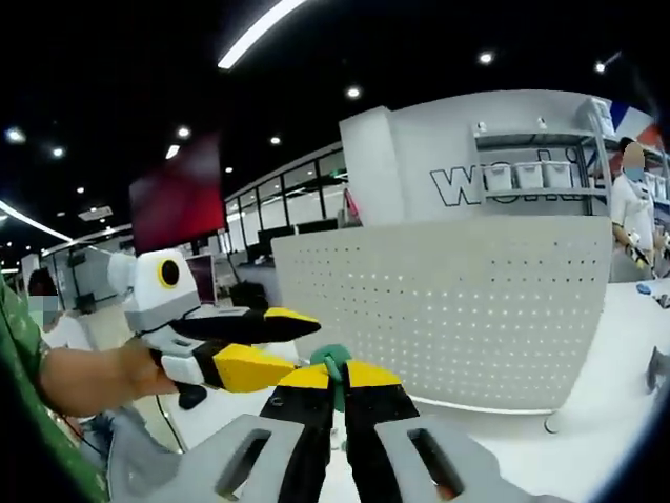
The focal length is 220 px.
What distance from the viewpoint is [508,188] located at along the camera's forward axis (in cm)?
150.7

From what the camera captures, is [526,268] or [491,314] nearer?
[526,268]

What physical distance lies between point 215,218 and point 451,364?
2.425ft

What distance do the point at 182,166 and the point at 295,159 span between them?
386.3 cm

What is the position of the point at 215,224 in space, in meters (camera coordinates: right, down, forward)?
(-0.385, -0.089, 0.639)

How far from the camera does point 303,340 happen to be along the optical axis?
0.57 m

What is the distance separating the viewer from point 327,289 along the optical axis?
0.47 metres

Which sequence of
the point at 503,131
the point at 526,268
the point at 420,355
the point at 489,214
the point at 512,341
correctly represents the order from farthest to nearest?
1. the point at 489,214
2. the point at 503,131
3. the point at 420,355
4. the point at 512,341
5. the point at 526,268

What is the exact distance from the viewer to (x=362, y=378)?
0.270ft

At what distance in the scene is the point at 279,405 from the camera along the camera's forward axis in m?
0.06

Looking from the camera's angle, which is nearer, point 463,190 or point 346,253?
point 346,253

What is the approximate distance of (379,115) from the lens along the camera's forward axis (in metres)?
2.41

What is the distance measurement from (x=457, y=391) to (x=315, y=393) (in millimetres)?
408

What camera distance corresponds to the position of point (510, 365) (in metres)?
0.25

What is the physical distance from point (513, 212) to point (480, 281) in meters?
2.42

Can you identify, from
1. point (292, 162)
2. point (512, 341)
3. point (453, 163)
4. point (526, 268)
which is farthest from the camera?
point (292, 162)

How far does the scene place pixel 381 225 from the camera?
36.4 centimetres

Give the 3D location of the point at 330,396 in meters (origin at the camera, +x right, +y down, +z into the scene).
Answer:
(-0.002, 0.059, 0.077)

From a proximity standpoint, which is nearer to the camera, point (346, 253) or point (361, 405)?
point (361, 405)

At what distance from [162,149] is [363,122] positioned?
10.464 ft

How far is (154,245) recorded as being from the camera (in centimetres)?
70.1

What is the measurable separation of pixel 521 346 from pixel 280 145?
4733 millimetres

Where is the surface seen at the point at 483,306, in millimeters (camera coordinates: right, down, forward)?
(224, 82, 275)
